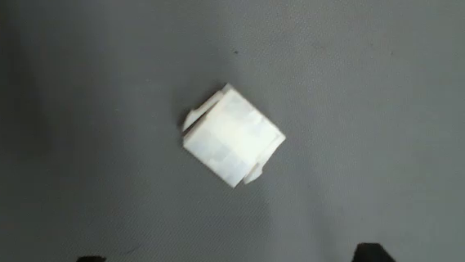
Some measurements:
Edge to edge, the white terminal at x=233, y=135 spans 3 cm.
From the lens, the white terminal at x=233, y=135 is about 16 cm away.
